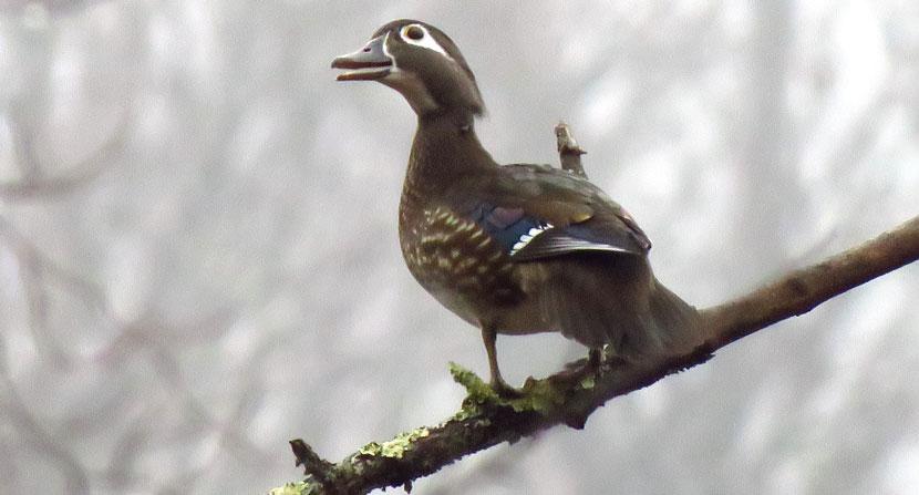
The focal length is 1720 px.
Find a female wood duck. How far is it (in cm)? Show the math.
Pixel: (512, 223)
Edges: (355, 53), (641, 359)
Apparent span = √((641 − 355)² + (359 − 53)²) = 419 px
Actual span ≈ 30.0 cm
Distance from the camera = focal length × actual span ÷ apparent span = 1720 × 30.0 ÷ 419 = 123.2 cm
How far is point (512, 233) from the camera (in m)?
1.212
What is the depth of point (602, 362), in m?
1.299
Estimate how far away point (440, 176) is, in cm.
130.0
